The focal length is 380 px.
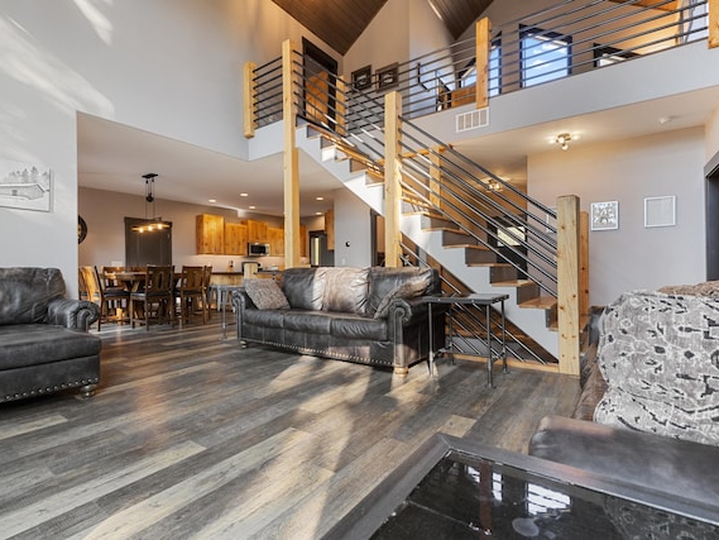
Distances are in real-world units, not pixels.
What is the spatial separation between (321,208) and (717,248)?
7.72 m

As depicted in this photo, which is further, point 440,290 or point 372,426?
point 440,290

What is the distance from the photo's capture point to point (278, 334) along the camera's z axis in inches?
157

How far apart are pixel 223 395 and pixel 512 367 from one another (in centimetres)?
252

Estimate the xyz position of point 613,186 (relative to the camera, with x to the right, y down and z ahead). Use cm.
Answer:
(346, -113, 524)

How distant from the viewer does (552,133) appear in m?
4.74

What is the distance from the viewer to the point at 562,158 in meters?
5.60

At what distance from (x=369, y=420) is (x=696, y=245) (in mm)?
4860

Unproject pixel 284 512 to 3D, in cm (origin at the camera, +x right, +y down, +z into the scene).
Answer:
(-28, 90, 140)

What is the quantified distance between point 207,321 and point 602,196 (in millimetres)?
6443

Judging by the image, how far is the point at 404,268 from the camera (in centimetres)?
391

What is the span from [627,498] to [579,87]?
14.9 ft

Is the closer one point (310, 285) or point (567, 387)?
point (567, 387)

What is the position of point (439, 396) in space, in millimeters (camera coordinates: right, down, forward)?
(564, 902, 2705)

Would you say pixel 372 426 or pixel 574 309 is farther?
pixel 574 309

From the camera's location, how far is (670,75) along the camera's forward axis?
3708 millimetres

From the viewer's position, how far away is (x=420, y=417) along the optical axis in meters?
2.31

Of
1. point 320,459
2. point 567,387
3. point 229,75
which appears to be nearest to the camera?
point 320,459

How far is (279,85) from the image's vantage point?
5.79 metres

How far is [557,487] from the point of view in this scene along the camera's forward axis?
848 mm

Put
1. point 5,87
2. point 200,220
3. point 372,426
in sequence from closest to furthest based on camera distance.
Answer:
point 372,426
point 5,87
point 200,220

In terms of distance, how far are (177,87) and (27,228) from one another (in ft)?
8.33

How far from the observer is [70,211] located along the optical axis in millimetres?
3888
